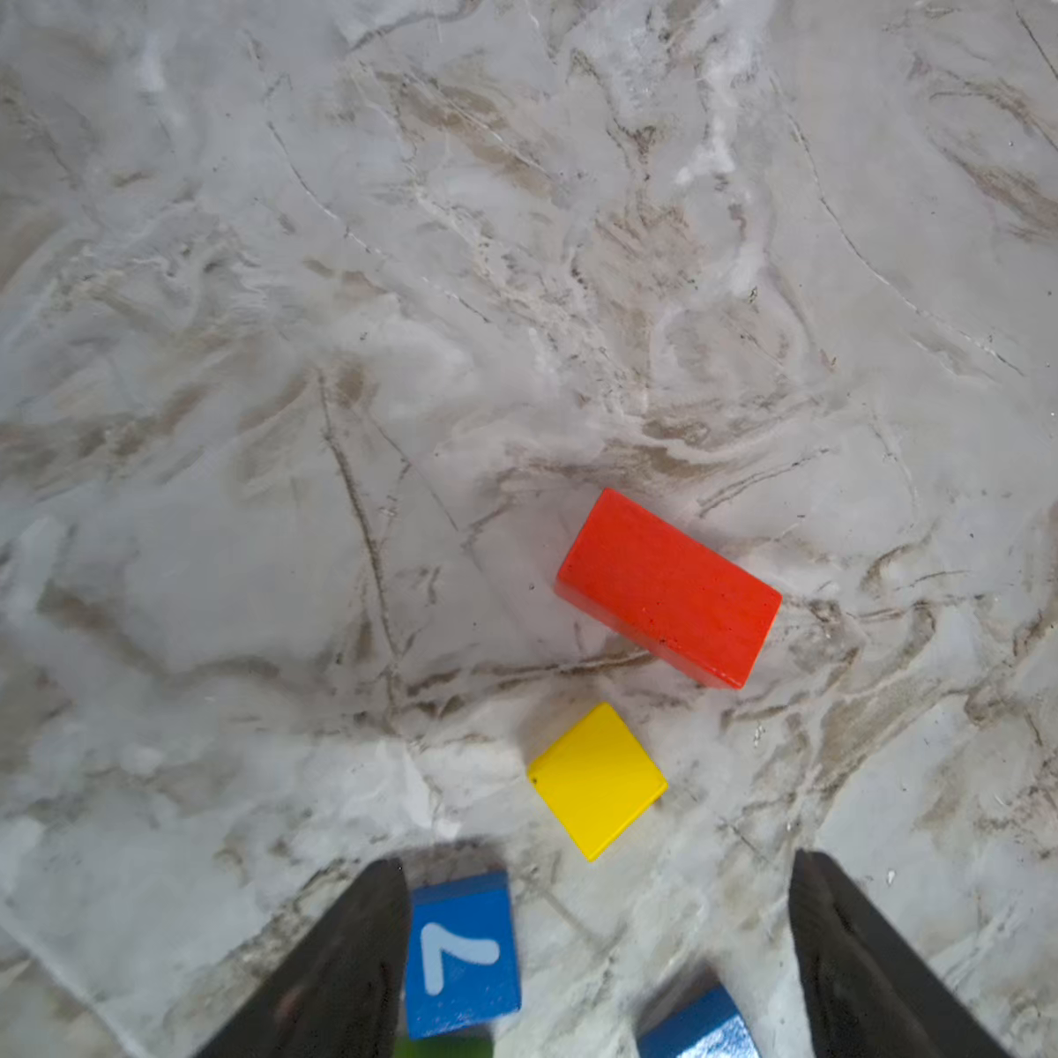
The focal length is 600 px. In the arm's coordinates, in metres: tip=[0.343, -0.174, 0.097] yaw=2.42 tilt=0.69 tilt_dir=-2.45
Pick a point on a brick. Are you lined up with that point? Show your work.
Brick: at (675, 597)
Where the gripper would land, going straight down: (562, 810)
Error right in the image ~ 0.030 m
Error up in the image ~ 0.055 m
Image right, in the arm's axes = (cos(yaw), sin(yaw)) = (cos(2.42), sin(2.42)) = (-0.751, 0.661)
Image up, in the arm's axes = (-sin(yaw), cos(yaw)) = (-0.661, -0.751)
Move = error right * image right + error up * image up = 0.030 * (-0.751, 0.661) + 0.055 * (-0.661, -0.751) = (-0.059, -0.021) m
New position = tip + move = (0.343, -0.174) + (-0.059, -0.021) = (0.284, -0.195) m
Distance to move = sqrt((-0.059)**2 + (-0.021)**2) = 0.063 m
Lined up (within 0.02 m)? 0.063 >= 0.02, so no
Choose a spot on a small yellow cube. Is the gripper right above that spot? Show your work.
Small yellow cube: at (599, 780)
Where the gripper would land, going straight down: (562, 810)
Error right in the image ~ 0.011 m
Error up in the image ~ 0.007 m
Image right, in the arm's axes = (cos(yaw), sin(yaw)) = (cos(2.42), sin(2.42)) = (-0.751, 0.661)
Image up, in the arm's axes = (-sin(yaw), cos(yaw)) = (-0.661, -0.751)
Move = error right * image right + error up * image up = 0.011 * (-0.751, 0.661) + 0.007 * (-0.661, -0.751) = (-0.013, 0.002) m
New position = tip + move = (0.343, -0.174) + (-0.013, 0.002) = (0.330, -0.172) m
Distance to move = sqrt((-0.013)**2 + 0.002**2) = 0.013 m
Lined up (within 0.02 m)? 0.013 < 0.02, so yes
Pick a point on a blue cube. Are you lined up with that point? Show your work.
Blue cube: at (464, 960)
Where the gripper would land, going straight down: (562, 810)
Error right in the image ~ -0.026 m
Error up in the image ~ -0.035 m
Image right, in the arm's axes = (cos(yaw), sin(yaw)) = (cos(2.42), sin(2.42)) = (-0.751, 0.661)
Image up, in the arm's axes = (-sin(yaw), cos(yaw)) = (-0.661, -0.751)
Move = error right * image right + error up * image up = -0.026 * (-0.751, 0.661) + (-0.035) * (-0.661, -0.751) = (0.043, 0.009) m
New position = tip + move = (0.343, -0.174) + (0.043, 0.009) = (0.386, -0.165) m
Distance to move = sqrt(0.043**2 + 0.009**2) = 0.044 m
Lined up (within 0.02 m)? 0.044 >= 0.02, so no
